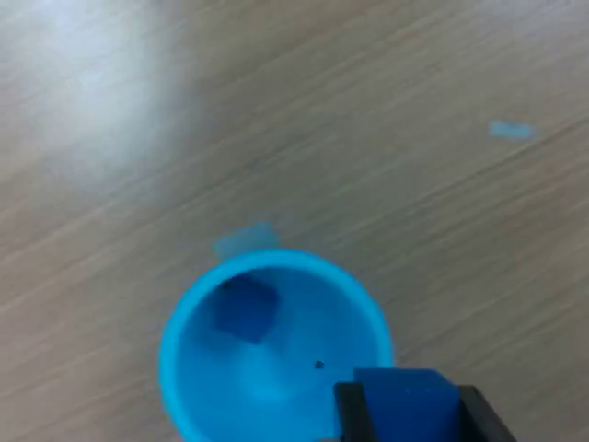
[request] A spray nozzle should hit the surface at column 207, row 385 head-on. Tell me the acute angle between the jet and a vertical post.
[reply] 81 degrees
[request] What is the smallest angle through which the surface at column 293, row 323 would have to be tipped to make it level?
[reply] 2 degrees
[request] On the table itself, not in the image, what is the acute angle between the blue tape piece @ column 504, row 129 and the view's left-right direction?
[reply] 6 degrees
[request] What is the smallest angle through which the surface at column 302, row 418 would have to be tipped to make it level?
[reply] 77 degrees
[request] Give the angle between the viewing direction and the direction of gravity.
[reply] 6 degrees
